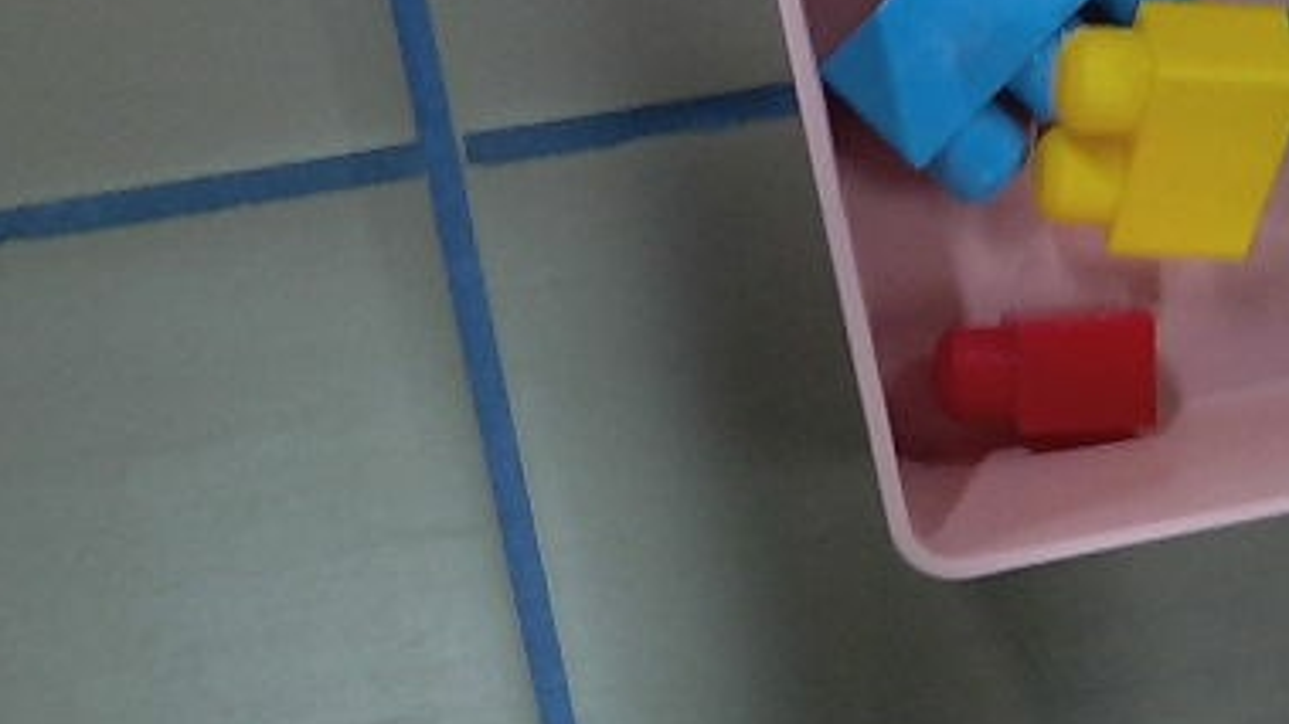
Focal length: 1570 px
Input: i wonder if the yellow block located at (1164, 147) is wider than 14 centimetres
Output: no
